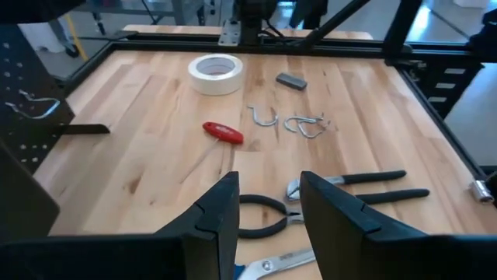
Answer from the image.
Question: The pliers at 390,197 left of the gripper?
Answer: Nope

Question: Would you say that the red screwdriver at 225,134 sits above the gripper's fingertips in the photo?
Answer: Yep.

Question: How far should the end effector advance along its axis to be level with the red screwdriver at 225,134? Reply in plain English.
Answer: About 30.0 cm.

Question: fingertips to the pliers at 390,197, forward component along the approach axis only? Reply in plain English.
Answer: Something like 19.6 cm.

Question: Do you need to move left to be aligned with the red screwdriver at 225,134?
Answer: Yep

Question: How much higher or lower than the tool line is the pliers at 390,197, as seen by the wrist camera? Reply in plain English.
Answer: Target offset 12.9 cm down.

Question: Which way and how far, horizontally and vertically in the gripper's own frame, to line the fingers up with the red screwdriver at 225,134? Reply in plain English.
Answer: It's 5.2 cm left and 7.5 cm down in the gripper's frame.

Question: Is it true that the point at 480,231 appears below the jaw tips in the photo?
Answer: Yep.

